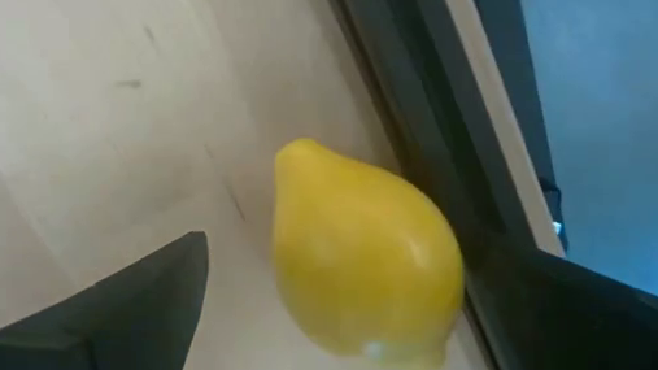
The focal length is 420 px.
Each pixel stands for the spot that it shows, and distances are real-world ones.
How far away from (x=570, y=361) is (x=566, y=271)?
16 mm

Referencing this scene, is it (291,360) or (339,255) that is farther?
(291,360)

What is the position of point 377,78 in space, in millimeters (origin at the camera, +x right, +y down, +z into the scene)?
(11, -25, 99)

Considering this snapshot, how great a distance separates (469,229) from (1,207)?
0.109m

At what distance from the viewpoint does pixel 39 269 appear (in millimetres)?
95

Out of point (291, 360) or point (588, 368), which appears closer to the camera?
point (588, 368)

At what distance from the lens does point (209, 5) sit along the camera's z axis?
0.299ft

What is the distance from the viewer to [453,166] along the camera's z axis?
0.097m

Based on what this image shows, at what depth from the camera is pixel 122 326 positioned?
69mm

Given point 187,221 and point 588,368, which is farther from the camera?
point 187,221

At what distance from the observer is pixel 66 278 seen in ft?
0.317

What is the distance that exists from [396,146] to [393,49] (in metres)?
0.023

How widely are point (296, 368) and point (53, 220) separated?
0.070 m

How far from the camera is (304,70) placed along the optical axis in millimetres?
98

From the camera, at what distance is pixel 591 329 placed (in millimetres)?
73

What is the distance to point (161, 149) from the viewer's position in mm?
95

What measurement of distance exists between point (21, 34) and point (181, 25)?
0.034m

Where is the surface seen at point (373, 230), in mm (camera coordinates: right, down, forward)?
(8, 8, 80)

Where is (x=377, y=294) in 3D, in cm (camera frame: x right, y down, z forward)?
(0.9, 2.0, 7.9)

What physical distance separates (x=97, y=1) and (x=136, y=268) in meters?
0.057

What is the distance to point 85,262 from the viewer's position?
0.097m
